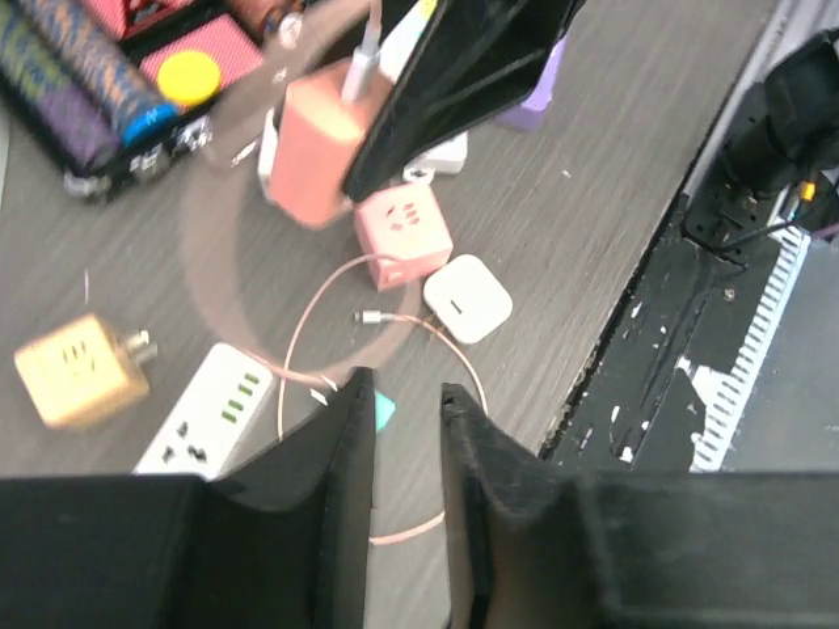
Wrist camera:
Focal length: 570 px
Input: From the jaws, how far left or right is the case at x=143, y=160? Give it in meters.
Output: left: 0.213 meters
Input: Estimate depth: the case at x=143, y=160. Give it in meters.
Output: approx. 0.442 meters
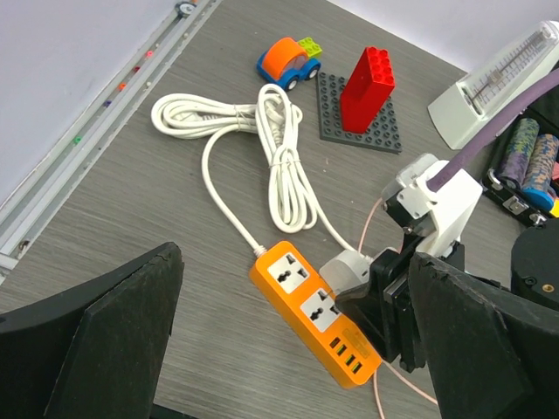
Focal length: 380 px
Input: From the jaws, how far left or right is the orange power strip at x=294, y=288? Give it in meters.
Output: left: 0.006 meters
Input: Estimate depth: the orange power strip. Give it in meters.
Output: approx. 0.381 meters
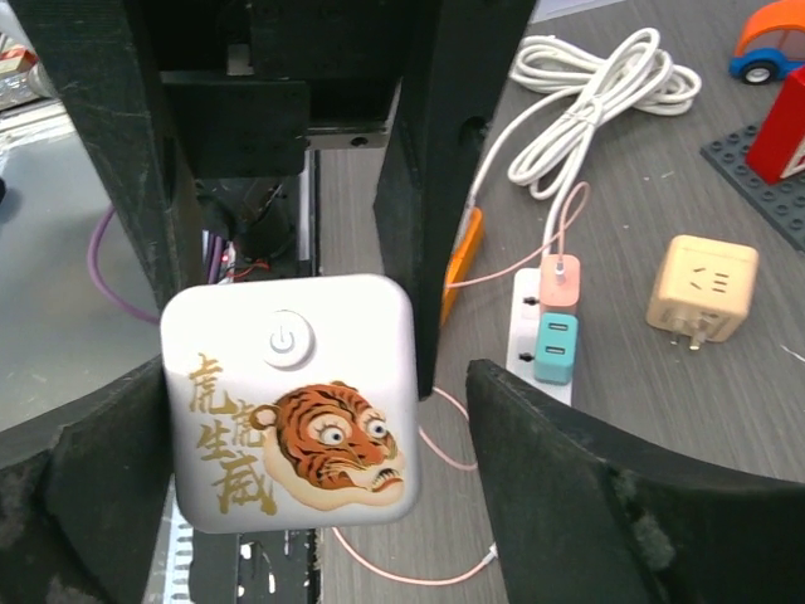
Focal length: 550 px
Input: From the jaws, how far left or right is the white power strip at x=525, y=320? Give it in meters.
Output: right: 0.155 meters
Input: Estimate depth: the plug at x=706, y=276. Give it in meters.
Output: approx. 0.391 meters
